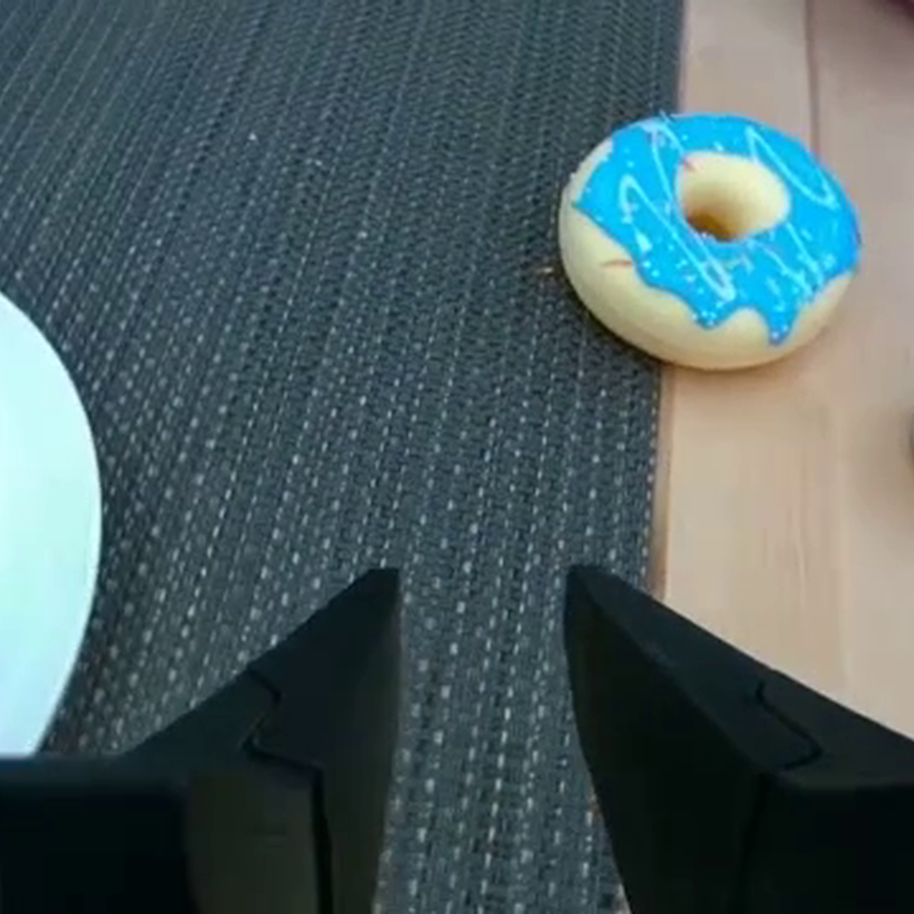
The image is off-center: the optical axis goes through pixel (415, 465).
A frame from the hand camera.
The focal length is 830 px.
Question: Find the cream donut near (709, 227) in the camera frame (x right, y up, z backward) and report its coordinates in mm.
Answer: (85, 69, -235)

